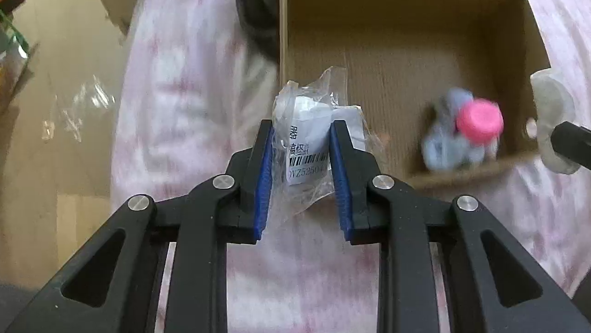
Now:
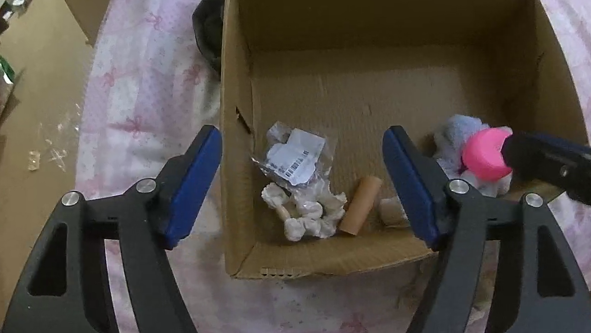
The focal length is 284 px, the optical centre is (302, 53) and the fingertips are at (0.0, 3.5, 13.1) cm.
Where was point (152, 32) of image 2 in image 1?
[196, 7]
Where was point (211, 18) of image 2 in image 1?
out of view
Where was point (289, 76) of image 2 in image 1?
[320, 50]
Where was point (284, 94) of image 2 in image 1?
[316, 64]
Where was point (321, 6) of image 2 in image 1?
out of view
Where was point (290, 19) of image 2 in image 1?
[324, 3]
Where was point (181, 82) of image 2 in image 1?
[222, 50]
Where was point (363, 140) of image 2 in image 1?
[377, 104]
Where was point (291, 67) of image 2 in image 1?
[321, 42]
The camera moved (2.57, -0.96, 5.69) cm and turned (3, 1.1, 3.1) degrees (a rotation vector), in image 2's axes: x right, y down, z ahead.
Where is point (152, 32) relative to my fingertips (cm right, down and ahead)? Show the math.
Match in image 1: (196, 7)
Lens distortion: too large to triangulate
Estimated depth ≈ 29.7 cm
Right of the camera ≈ -17.5 cm
Down from the camera ≈ -2.4 cm
Offset = (right, down, depth) − fingertips = (-17.5, -2.4, 29.7) − (0.0, 3.5, 13.1) = (-17.5, -5.9, 16.6) cm
Between the fingers? no
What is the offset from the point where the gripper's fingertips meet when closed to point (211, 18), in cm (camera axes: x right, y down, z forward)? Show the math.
Match in image 1: out of view, so can't triangulate
Estimated depth ≈ 28.7 cm
Right of the camera ≈ -9.5 cm
Down from the camera ≈ -3.8 cm
Offset = (right, down, depth) − fingertips = (-9.5, -3.8, 28.7) − (0.0, 3.5, 13.1) = (-9.5, -7.3, 15.6) cm
Between the fingers? no
